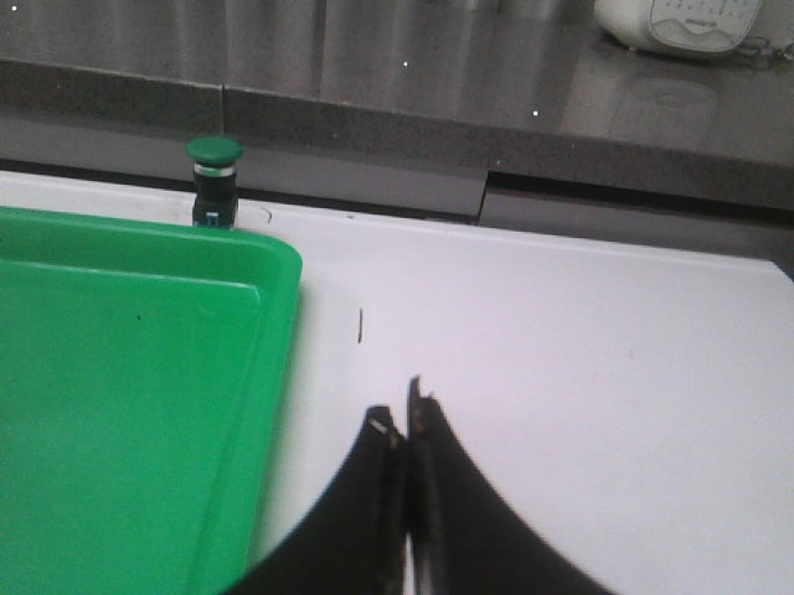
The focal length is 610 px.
- end effector approach offset of the green button: 32.7 centimeters
- the green button lateral position vs fingertips: left: 12.9 centimeters
- in-hand camera vertical offset from the gripper axis to the green button: up: 0.8 centimeters
